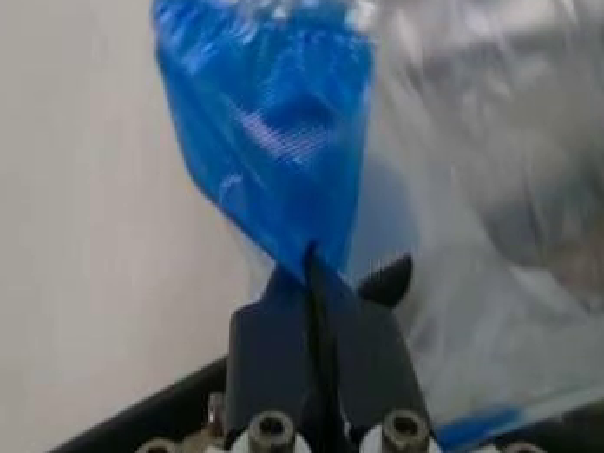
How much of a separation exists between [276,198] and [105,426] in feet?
1.525

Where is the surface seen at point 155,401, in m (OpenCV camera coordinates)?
(-0.145, 0.130, 0.538)

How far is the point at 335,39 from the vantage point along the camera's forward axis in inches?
5.04

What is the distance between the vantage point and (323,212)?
0.130m

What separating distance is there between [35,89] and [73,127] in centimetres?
3.5

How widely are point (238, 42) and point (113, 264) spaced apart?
393 mm

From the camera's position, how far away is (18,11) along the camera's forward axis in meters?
0.401

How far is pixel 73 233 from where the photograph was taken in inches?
18.20

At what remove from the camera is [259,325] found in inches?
4.59

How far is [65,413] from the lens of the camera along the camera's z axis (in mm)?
508

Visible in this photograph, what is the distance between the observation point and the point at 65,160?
443mm

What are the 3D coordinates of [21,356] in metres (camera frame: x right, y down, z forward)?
(-0.250, 0.086, 0.476)

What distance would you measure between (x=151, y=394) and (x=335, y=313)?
462 mm

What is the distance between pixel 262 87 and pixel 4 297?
1.367ft

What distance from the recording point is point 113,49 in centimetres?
43.3

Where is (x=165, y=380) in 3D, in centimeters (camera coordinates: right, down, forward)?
(-13.4, 11.4, 53.9)

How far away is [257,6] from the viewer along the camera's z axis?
129mm
